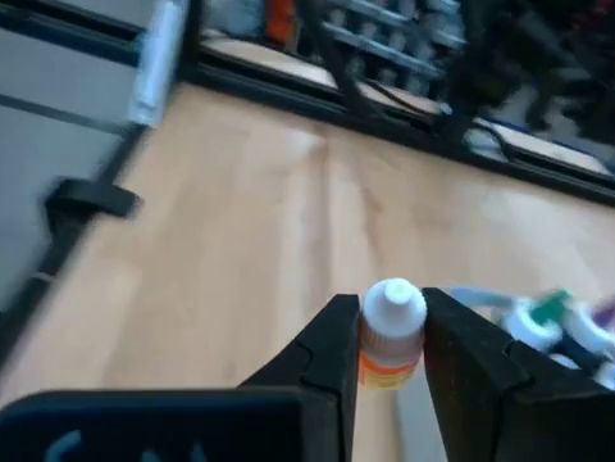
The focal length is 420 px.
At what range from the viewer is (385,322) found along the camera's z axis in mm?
89

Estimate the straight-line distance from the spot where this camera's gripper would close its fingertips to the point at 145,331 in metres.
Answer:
0.206

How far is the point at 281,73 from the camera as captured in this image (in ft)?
1.820

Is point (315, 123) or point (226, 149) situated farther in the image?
point (315, 123)

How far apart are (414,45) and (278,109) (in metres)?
1.702

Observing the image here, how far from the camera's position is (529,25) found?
385 mm

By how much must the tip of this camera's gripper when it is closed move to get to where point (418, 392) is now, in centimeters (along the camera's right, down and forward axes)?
(5.6, 9.3, 17.3)

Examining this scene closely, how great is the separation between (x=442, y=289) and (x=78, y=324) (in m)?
0.282

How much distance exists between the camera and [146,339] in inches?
10.41

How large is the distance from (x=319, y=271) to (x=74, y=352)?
175mm

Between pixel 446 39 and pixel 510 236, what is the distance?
5.775ft

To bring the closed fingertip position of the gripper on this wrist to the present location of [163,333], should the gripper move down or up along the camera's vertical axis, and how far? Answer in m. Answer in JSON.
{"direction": "down", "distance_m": 0.045}

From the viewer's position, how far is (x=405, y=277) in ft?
1.203

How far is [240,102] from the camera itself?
0.507 m

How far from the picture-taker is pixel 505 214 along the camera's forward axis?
49.7 cm

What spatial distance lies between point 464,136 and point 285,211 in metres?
0.309

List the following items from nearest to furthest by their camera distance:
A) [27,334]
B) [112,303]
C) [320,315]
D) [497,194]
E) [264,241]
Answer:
[320,315] → [27,334] → [112,303] → [264,241] → [497,194]

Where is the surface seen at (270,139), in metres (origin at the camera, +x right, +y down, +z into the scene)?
(-0.039, -0.102, 0.469)

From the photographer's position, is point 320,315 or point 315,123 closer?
point 320,315

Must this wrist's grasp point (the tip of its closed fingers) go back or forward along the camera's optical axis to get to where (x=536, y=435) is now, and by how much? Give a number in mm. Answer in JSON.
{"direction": "back", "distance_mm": 59}

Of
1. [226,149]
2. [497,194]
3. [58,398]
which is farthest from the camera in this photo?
[497,194]

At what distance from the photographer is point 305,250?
0.357 meters

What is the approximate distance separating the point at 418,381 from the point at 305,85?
0.406m

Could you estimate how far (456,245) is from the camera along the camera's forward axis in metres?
0.422

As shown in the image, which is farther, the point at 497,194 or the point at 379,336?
the point at 497,194

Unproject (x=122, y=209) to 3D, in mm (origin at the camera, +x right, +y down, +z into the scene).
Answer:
(-139, -16, 329)

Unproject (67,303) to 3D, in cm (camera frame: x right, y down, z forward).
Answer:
(-14.6, 4.4, 26.8)
